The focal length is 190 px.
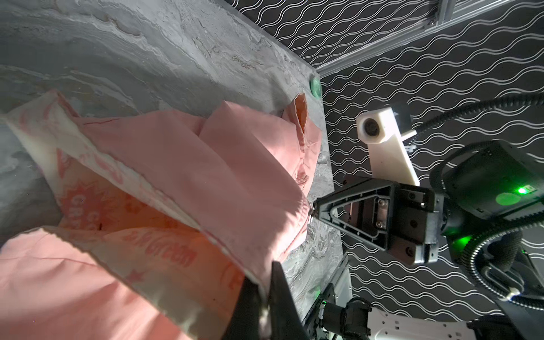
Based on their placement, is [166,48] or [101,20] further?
[166,48]

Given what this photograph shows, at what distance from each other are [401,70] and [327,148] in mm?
359

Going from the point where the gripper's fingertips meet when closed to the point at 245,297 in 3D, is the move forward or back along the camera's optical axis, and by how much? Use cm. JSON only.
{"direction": "back", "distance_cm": 2.8}

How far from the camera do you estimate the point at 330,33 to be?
0.601m

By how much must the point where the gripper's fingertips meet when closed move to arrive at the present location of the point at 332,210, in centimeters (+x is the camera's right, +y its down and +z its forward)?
(6.6, -0.7, 9.7)

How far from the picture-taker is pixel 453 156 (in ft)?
0.726

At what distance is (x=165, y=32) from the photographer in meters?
0.288

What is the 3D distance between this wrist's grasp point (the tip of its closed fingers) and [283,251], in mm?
15

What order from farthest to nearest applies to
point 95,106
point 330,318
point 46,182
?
1. point 330,318
2. point 95,106
3. point 46,182

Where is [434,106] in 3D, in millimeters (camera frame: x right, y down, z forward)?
(554, -175, 623)

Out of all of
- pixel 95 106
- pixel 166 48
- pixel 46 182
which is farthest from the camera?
pixel 166 48

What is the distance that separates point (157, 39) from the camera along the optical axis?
10.89 inches

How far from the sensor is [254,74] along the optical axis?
44.8 centimetres

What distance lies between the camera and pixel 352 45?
69.0 cm

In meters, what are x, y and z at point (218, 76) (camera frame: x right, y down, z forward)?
(-0.093, -0.156, 0.361)

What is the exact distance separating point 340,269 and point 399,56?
75.7 centimetres

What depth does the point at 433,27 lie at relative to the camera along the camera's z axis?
0.604m

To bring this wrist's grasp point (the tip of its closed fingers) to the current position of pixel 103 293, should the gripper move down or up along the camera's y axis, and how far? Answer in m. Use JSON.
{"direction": "down", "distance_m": 0.070}

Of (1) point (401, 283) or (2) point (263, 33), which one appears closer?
(2) point (263, 33)

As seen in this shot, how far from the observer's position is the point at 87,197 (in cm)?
19.5

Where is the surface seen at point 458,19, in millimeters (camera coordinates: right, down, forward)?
(588, -412, 575)

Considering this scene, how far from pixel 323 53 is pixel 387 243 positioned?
0.694 m

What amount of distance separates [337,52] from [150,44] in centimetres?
66.7

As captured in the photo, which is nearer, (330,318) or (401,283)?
(330,318)

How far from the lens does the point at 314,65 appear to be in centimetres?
78.3

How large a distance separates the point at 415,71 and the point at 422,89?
2.52 inches

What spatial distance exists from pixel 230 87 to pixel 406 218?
0.349 meters
